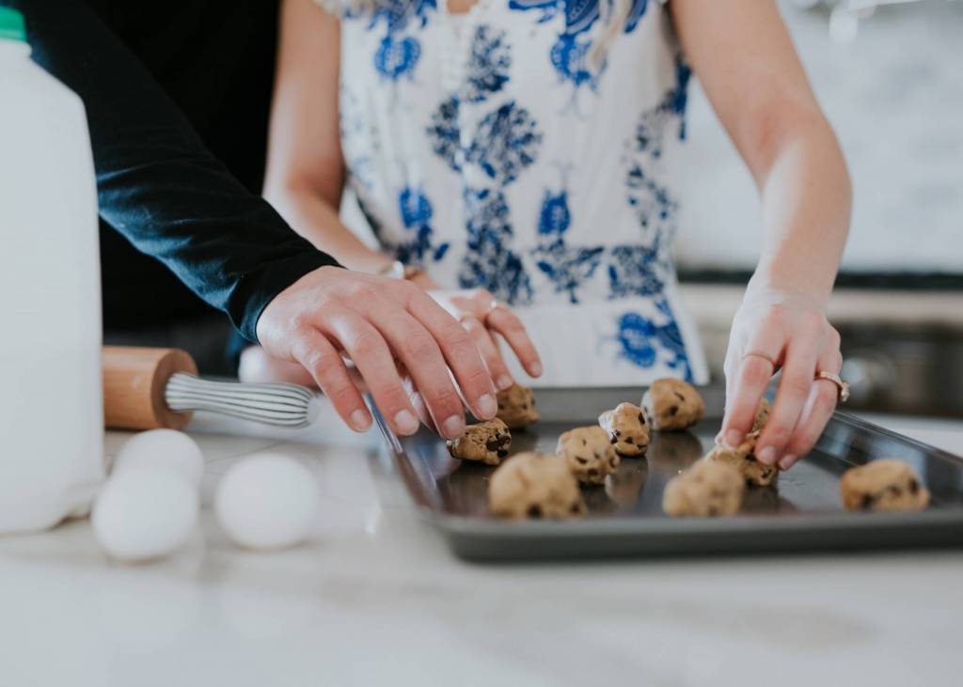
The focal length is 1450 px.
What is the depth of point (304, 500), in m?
0.75
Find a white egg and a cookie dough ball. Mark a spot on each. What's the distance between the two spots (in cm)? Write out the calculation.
White egg: at (267, 501), depth ≈ 73.3 cm
Cookie dough ball: at (534, 489), depth ≈ 71.8 cm
Difference in the image plane ≈ 13.5 cm
Depth difference = 73.3 − 71.8 = 1.5 cm
Total distance = √(difference in the image plane² + depth difference²) = √(13.5² + 1.5²) = 13.6 cm
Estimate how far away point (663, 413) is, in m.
0.95
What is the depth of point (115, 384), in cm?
101.9
